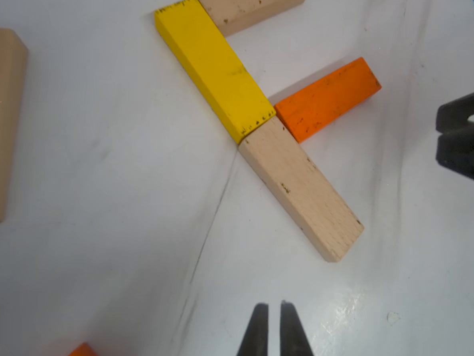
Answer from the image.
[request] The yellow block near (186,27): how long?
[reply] The longest measurement of the yellow block near (186,27) is around 8.7 cm.
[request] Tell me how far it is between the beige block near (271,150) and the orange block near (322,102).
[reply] Measured in 3D, the distance from the beige block near (271,150) to the orange block near (322,102) is 5.3 cm.
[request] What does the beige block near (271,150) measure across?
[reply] The beige block near (271,150) has a width of 3.1 cm.
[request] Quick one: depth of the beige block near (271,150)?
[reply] The distance between the lens and the beige block near (271,150) is 16.2 cm.
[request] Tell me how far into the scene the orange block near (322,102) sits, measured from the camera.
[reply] The range from the camera to the orange block near (322,102) is 18.5 cm.
